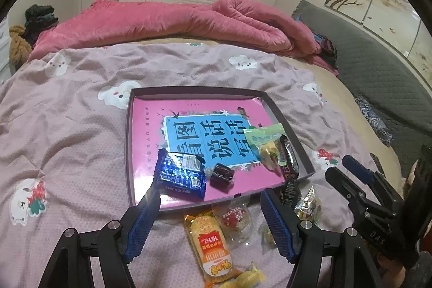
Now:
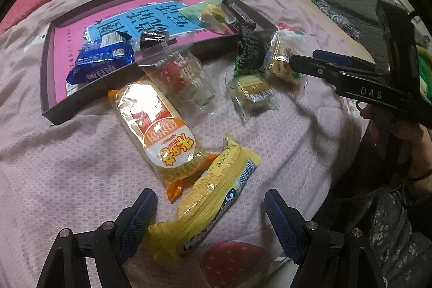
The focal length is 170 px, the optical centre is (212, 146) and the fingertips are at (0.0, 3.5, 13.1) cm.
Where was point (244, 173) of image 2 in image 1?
[252, 286]
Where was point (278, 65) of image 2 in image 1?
[302, 215]
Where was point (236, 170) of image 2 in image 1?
[249, 285]
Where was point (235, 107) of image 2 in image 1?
[261, 241]
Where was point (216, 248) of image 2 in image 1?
out of view
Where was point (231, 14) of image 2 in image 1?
[284, 155]
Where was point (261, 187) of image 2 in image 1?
out of view
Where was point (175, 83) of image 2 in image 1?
[231, 228]
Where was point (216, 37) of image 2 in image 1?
[267, 186]
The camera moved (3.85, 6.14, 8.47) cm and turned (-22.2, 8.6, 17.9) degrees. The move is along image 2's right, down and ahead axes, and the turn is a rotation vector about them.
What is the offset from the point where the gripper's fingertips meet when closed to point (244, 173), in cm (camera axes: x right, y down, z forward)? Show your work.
In image 1: (252, 286)
Lens distortion: too large to triangulate
Depth by eye ~ 11.9 cm
Right of the camera = (x - centre x) * depth / focal length = (244 - 212) * 11.9 / 170 = 2.2 cm
Down from the camera = (y - centre y) * depth / focal length = (173 - 146) * 11.9 / 170 = 1.9 cm
From the fingertips = (right, down, depth) - fingertips = (2.2, 1.9, 11.9) - (0.0, 3.5, 13.1) = (2.2, -1.6, -1.2) cm
Would closing now pinch that exact spot? maybe
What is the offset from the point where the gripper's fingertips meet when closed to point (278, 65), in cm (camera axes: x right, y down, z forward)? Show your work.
In image 1: (302, 215)
Lens distortion: too large to triangulate
Depth by eye ~ 15.8 cm
Right of the camera ~ 7.2 cm
Down from the camera ~ -8.7 cm
From the fingertips = (right, down, depth) - fingertips = (7.2, -8.7, 15.8) - (0.0, 3.5, 13.1) = (7.2, -12.2, 2.7) cm
Would closing now pinch that exact spot? no
